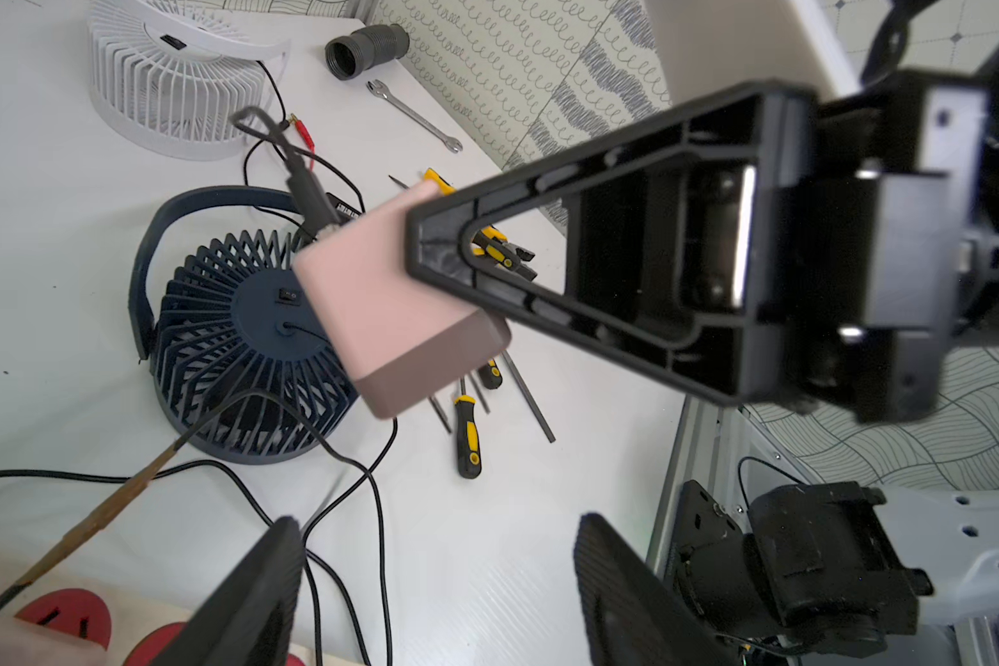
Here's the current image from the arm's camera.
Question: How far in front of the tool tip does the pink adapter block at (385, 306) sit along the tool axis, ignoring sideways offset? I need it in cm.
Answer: 3.0 cm

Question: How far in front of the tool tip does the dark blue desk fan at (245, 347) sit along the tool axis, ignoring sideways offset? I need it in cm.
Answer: 13.6 cm

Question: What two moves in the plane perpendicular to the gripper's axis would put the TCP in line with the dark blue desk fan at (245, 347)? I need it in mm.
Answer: 106 mm to the left / 42 mm down

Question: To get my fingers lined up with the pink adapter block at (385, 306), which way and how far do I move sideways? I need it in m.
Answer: 0.013 m to the left

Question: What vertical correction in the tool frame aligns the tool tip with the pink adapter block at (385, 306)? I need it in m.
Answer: 0.038 m up

